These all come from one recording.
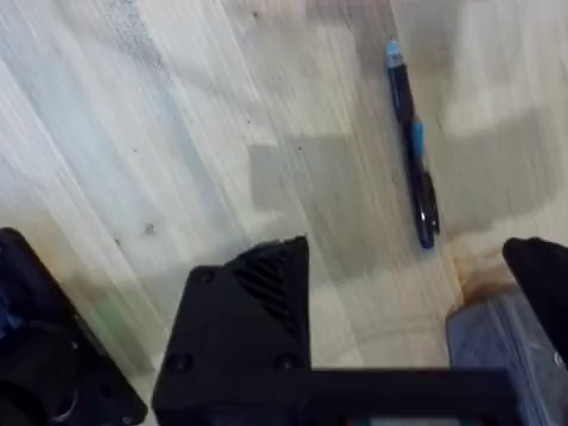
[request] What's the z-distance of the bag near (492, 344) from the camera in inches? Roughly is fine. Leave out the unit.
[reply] 11
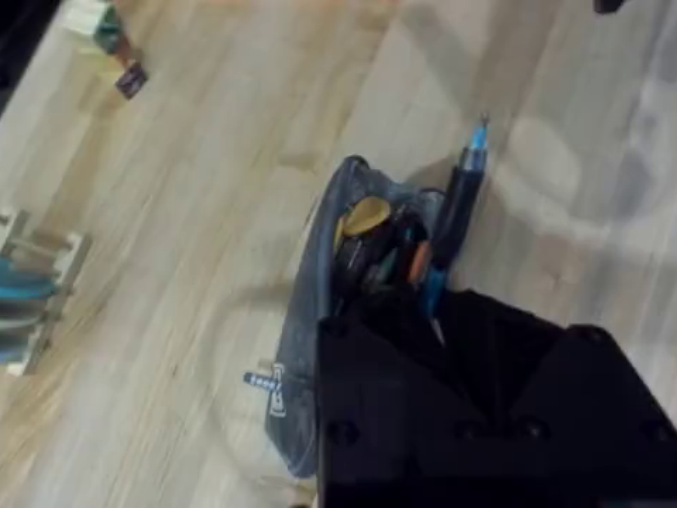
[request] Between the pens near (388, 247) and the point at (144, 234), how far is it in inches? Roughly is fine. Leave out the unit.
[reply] 8
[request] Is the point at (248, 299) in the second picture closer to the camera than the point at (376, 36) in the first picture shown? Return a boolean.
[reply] False
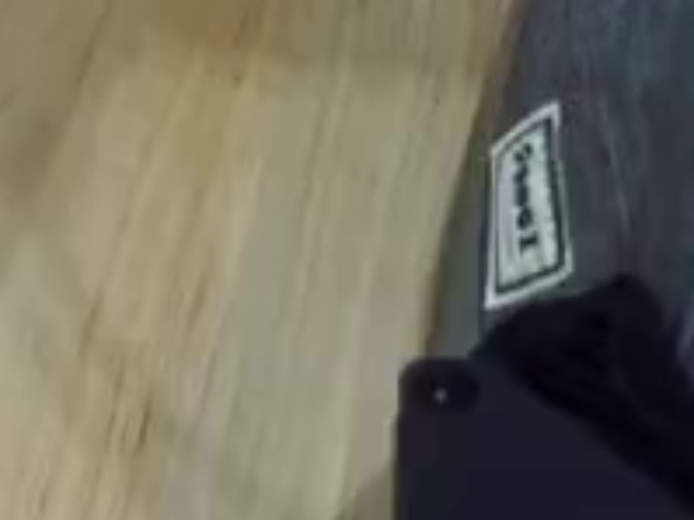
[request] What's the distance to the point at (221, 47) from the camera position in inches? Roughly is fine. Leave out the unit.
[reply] 12
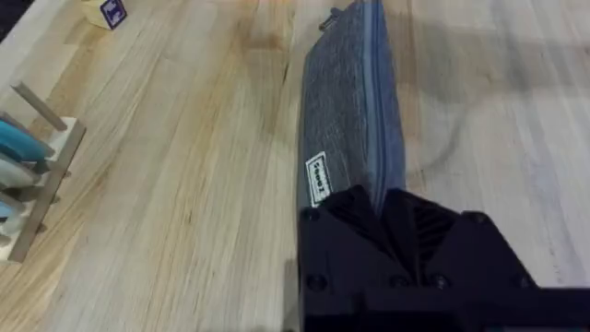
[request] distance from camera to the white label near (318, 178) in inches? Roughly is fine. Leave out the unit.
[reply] 9
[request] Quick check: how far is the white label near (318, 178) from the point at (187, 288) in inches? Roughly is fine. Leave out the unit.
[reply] 5
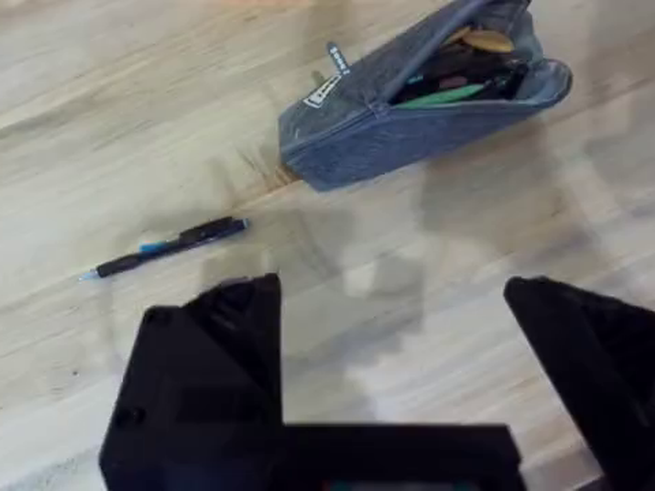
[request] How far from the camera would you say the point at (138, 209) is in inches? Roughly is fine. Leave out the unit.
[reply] 16
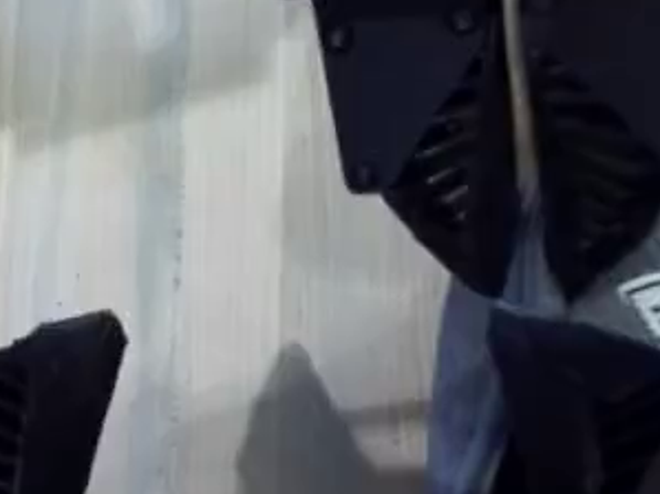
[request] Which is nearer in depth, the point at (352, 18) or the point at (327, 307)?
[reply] point at (352, 18)
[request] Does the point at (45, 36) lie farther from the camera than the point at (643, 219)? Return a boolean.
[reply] True
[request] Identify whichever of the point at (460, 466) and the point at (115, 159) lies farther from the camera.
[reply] point at (115, 159)
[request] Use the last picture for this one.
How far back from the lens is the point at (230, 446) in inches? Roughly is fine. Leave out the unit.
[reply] 13
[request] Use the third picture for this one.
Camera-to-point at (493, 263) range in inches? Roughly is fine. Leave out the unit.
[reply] 9
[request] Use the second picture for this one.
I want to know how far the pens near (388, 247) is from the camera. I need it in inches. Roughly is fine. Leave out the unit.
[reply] 16
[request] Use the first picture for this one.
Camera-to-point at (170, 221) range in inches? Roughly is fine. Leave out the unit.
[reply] 12
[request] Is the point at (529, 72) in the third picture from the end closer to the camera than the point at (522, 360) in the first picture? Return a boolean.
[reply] False
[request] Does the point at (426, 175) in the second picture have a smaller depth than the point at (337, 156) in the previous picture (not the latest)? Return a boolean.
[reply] False
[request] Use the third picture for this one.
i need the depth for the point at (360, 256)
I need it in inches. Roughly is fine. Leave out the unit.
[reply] 11
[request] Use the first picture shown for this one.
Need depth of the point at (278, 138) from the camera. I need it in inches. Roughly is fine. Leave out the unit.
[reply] 11
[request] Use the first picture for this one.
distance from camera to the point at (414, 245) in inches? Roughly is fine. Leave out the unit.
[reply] 12
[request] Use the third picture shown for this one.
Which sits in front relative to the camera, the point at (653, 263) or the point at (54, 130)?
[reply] point at (653, 263)
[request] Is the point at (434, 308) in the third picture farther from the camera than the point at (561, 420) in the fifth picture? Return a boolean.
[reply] False
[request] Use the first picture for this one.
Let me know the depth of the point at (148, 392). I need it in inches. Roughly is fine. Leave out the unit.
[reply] 15
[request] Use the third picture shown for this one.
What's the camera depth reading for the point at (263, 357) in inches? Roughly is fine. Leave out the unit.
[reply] 10
